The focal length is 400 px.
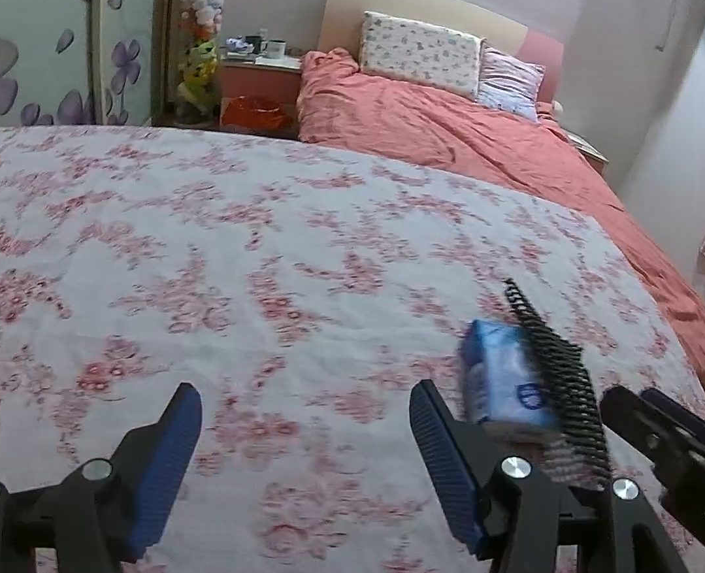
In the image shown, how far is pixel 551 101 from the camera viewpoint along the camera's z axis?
2076mm

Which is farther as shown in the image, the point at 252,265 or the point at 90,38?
the point at 90,38

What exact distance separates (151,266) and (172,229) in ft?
0.134

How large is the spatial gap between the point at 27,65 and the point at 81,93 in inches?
14.99

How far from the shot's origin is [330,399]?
0.626 ft

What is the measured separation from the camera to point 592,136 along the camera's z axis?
7.691ft

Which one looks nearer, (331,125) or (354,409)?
(354,409)

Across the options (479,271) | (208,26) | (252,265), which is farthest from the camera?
(208,26)

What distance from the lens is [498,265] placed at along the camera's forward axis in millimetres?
317

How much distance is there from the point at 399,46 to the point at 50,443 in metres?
2.072

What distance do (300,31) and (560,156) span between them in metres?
1.457

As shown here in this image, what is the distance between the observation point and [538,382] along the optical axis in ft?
0.660

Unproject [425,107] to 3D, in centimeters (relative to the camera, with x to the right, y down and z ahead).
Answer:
(31.8, -74.0, 154.2)

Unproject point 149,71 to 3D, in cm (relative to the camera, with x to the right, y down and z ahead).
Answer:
(-101.3, -112.6, 166.8)

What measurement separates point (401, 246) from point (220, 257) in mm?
133

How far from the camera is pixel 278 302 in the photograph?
8.97 inches

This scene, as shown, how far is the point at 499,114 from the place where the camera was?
1.821 meters

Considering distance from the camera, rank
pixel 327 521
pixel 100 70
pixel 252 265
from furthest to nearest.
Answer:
pixel 100 70 → pixel 252 265 → pixel 327 521

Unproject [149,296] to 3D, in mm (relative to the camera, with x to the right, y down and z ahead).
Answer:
(-113, 6, 206)

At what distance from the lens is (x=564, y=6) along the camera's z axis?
1.744 m

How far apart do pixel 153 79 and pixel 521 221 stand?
209.7 cm

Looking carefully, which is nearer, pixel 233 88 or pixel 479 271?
pixel 479 271

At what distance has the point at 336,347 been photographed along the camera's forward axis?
0.216 meters
